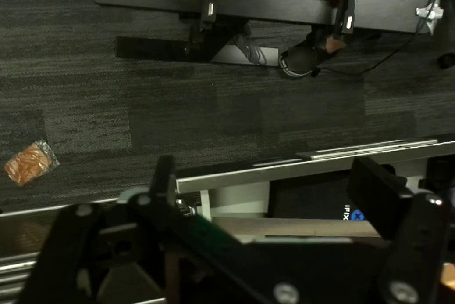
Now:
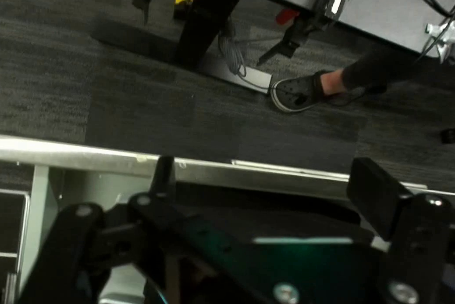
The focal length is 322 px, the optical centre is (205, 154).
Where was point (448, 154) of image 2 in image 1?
[448, 78]
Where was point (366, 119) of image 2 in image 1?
[369, 65]
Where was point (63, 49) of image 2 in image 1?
[93, 72]
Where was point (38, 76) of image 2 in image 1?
[78, 101]
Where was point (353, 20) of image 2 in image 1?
[359, 22]
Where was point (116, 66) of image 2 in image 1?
[141, 74]
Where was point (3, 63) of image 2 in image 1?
[47, 98]
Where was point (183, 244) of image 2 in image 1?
on the gripper
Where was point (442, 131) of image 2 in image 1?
[439, 58]
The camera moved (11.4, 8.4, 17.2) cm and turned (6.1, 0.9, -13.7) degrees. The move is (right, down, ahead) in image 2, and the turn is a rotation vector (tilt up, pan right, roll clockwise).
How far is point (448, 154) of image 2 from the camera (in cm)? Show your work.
Match in image 1: (448, 78)
Lens distortion: small
Without the rotation = (448, 78) rotated by (-6.1, -0.9, 13.7) degrees = (445, 171)
Parallax in y = 171 − 154 = 17 px
Pixels from centre = 171 − 154 = 17 px
Depth = (focal length × move down − pixels from centre × move ahead) / parallax = (322 × 8.4 − 17 × 17.2) / 17 = (2704.8 − 292.4) / 17 = 2412.4 / 17 = 141.9 cm
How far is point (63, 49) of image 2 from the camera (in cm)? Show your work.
Match in image 1: (93, 72)
Lens distortion: small
Without the rotation = (93, 72) rotated by (-6.1, -0.9, 13.7) degrees = (108, 83)
Parallax in x = 108 − 63 = 45 px
Pixels from centre = 108 − 205 = -97 px
Depth = (focal length × move right − pixels from centre × move ahead) / parallax = (322 × 11.4 − (-97) × 17.2) / 45 = (3670.8 − (-1668.4)) / 45 = 5339.2 / 45 = 118.6 cm
